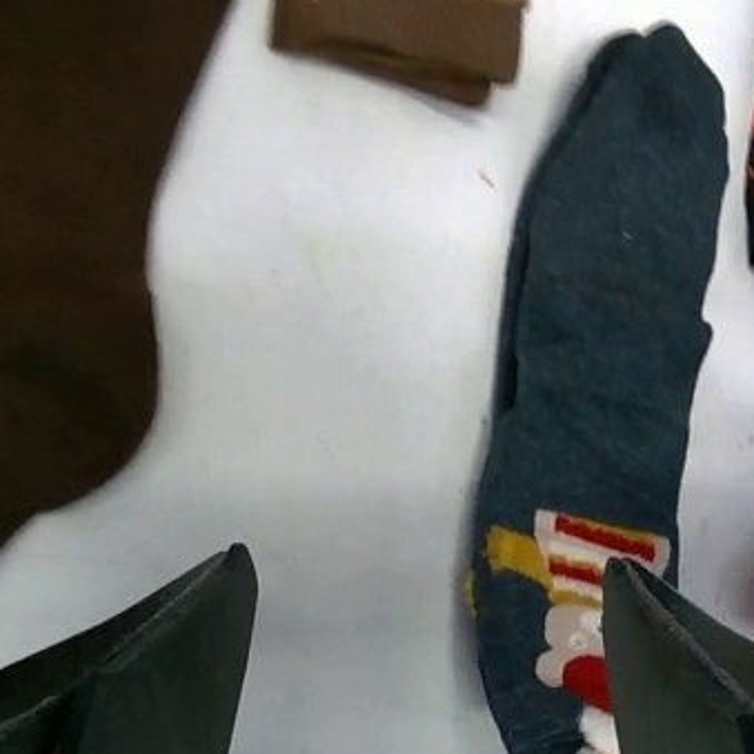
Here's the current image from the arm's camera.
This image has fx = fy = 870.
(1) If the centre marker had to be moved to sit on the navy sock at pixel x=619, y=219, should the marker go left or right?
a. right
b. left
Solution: a
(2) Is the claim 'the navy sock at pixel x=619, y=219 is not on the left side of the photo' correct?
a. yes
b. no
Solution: a
